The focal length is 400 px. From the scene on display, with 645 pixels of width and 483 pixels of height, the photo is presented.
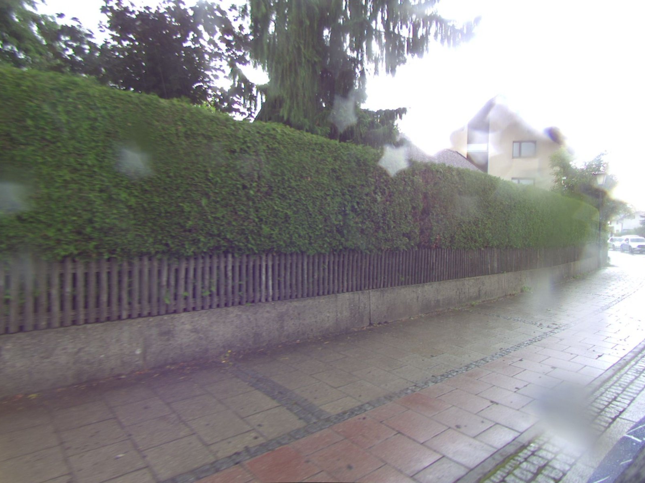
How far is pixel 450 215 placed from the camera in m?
7.27

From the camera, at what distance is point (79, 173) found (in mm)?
3336

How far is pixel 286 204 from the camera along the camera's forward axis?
4.75 m

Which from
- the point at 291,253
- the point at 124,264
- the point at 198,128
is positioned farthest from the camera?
the point at 291,253

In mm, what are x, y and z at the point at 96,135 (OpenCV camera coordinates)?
(-1954, -886, 3412)

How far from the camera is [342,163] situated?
5377 mm

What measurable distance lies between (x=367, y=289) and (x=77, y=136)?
397 cm

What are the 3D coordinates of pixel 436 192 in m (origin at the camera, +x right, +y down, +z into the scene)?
(1.97, -0.81, 6.95)

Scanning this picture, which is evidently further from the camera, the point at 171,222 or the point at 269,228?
the point at 269,228

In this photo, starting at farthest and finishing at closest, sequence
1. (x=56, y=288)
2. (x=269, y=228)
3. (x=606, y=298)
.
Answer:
1. (x=606, y=298)
2. (x=269, y=228)
3. (x=56, y=288)

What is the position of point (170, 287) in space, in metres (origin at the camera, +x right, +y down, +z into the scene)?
(-1.50, 0.44, 3.93)

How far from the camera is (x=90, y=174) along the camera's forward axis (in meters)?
3.36

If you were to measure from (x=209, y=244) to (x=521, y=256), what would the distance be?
8.26 m

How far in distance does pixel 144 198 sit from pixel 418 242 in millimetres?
4744

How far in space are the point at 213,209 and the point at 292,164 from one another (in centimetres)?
119

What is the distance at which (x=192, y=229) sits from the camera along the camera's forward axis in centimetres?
399

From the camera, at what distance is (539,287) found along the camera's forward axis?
33.6ft

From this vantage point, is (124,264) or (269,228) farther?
(269,228)

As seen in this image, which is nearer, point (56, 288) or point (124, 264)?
point (56, 288)

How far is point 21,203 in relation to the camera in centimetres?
306

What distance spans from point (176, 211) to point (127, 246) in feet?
1.76

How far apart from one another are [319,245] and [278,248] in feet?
2.11

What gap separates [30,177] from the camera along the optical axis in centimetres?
308
